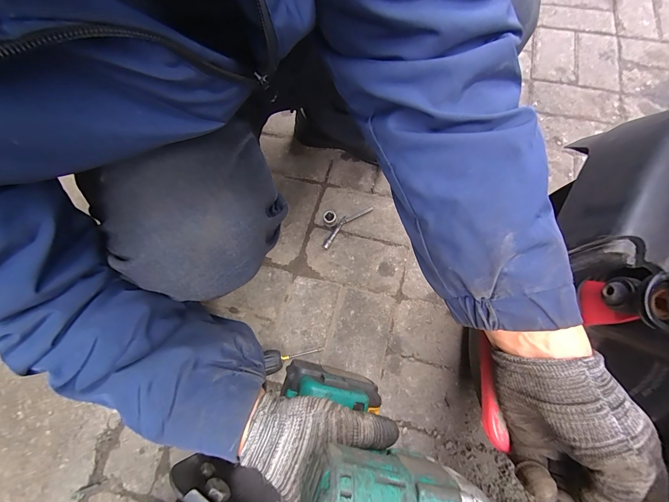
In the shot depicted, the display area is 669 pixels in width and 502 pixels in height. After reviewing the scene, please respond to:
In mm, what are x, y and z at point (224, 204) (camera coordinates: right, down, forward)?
(-82, -35, 228)

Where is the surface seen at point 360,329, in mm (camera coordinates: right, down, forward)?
(46, 138, 537)

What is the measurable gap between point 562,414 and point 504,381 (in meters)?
0.041

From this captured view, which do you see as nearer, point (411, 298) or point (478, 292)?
point (478, 292)

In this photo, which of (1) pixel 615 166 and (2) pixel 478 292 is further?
(1) pixel 615 166

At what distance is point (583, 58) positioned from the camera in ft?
2.479

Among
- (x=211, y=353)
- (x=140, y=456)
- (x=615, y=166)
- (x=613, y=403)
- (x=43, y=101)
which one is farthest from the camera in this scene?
(x=140, y=456)

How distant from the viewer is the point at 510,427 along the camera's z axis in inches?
9.46

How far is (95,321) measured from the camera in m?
0.231

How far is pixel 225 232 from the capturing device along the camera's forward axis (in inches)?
8.95

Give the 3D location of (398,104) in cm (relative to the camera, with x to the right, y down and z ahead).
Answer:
(4.4, -10.2, 21.1)

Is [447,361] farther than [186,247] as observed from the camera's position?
Yes

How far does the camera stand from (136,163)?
23.4 centimetres

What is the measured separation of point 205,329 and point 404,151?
0.690ft

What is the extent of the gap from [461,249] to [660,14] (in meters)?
1.148

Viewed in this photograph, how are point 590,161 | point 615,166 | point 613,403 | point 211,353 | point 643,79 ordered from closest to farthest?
point 613,403
point 211,353
point 615,166
point 590,161
point 643,79

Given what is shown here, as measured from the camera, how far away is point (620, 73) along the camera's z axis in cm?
73.7

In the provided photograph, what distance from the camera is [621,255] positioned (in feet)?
0.828

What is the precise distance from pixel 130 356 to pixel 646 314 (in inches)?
14.85

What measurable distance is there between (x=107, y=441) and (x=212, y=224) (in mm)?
508

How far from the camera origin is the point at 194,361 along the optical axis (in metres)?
0.230

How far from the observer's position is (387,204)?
24.77 inches

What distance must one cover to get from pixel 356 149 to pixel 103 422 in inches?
26.12
